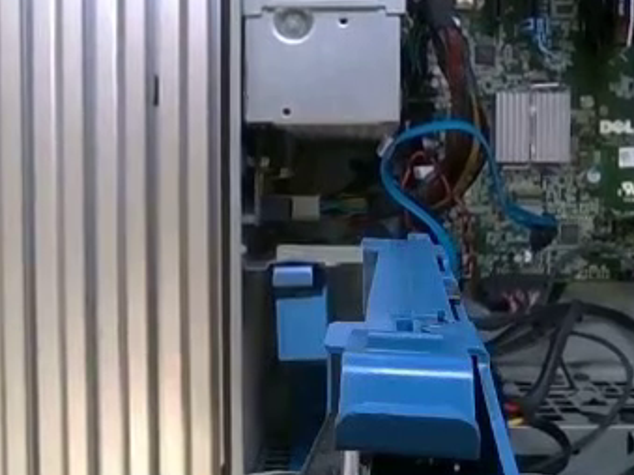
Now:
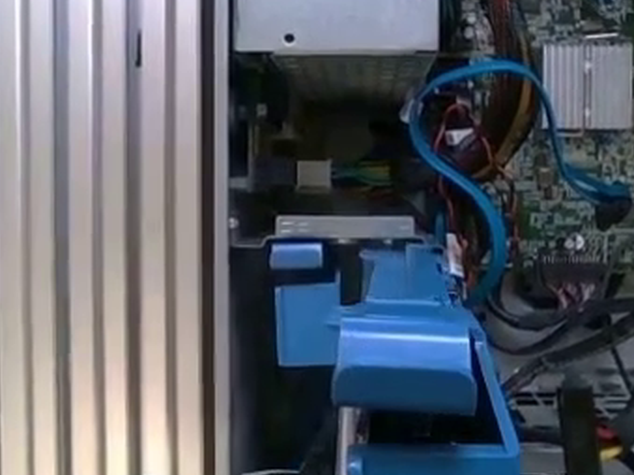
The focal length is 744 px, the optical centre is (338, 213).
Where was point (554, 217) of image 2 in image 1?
[506, 236]
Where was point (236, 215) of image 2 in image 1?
[246, 243]
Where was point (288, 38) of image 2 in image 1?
[286, 111]
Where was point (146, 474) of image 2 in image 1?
[164, 448]
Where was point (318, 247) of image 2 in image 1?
[310, 269]
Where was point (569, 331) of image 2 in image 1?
[517, 330]
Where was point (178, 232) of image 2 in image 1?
[190, 246]
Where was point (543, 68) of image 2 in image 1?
[496, 111]
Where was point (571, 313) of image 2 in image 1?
[519, 315]
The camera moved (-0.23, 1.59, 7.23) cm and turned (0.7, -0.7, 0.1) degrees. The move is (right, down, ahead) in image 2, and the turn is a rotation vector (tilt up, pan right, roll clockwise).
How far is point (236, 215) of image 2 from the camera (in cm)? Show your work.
Same point in image 1: (246, 243)
Lens distortion: small
Without the rotation = (246, 243) rotated by (-0.7, 0.7, -0.1) degrees = (255, 252)
Disparity in y = 252 − 215 = 37 px
Pixels from centre = 252 − 213 = 39 px
Depth = (focal length × move down − pixels from centre × move ahead) ÷ disparity = (744 × 1.59 − 39 × 7.23) ÷ 37 = (1182.96 − 281.97) ÷ 37 = 900.99 ÷ 37 = 24.4 cm
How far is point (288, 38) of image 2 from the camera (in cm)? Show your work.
Same point in image 1: (286, 111)
Lens distortion: small
Without the rotation = (286, 111) rotated by (-0.7, 0.7, -0.1) degrees = (295, 120)
Disparity in y = 120 − 38 = 82 px
Pixels from centre = 120 − 213 = -93 px
Depth = (focal length × move down − pixels from centre × move ahead) ÷ disparity = (744 × 1.59 − (-93) × 7.23) ÷ 82 = (1182.96 − (-672.39)) ÷ 82 = 1855.35 ÷ 82 = 22.6 cm
